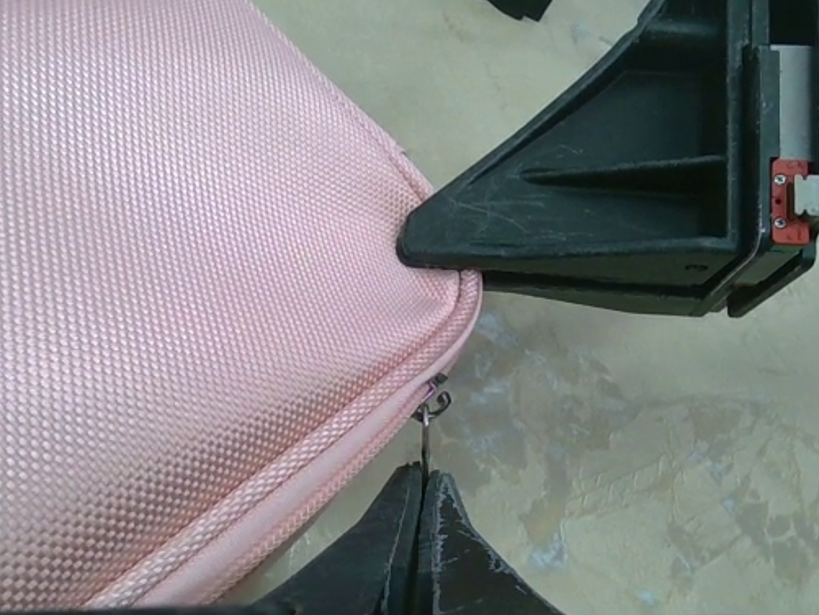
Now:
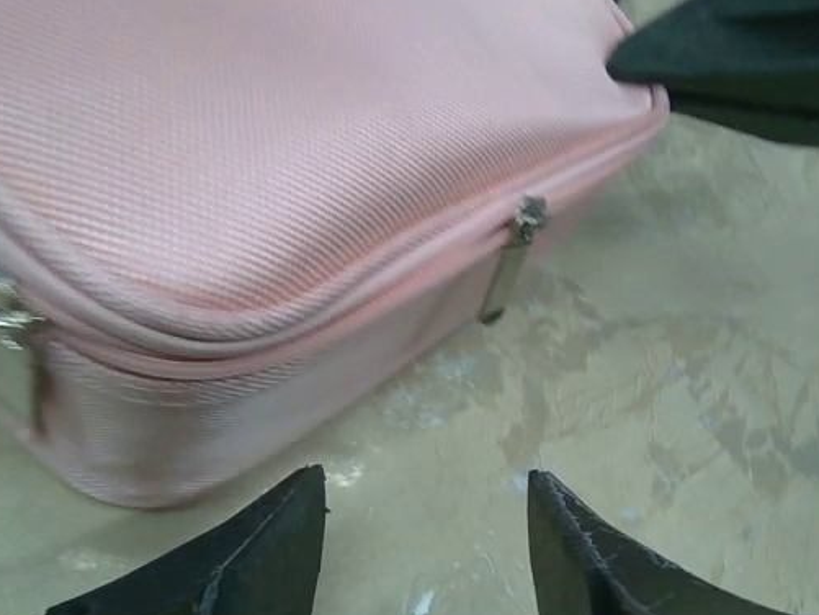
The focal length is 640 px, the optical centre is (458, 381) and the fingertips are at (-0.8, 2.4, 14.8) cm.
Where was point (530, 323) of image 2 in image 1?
[554, 400]
